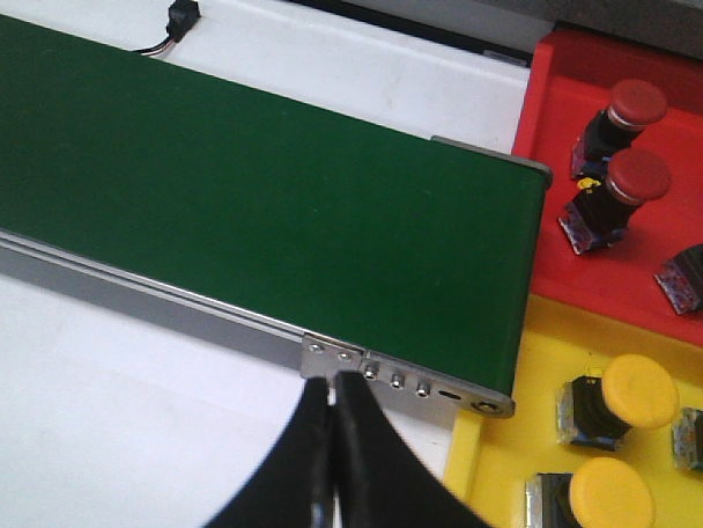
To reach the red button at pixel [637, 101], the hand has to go right.
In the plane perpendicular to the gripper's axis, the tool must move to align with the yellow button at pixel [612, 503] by 12.4 cm right and 12.0 cm down.
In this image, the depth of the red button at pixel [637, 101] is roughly 37.8 cm.
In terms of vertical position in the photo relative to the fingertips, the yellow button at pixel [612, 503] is further down.
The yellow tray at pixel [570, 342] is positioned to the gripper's right.
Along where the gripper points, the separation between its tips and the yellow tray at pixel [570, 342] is 23.6 cm.
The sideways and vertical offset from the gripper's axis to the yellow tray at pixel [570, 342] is 15.3 cm right and 10.7 cm down.
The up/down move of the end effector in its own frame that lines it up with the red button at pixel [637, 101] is 3.9 cm up.
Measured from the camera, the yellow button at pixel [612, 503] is 25.9 cm away.
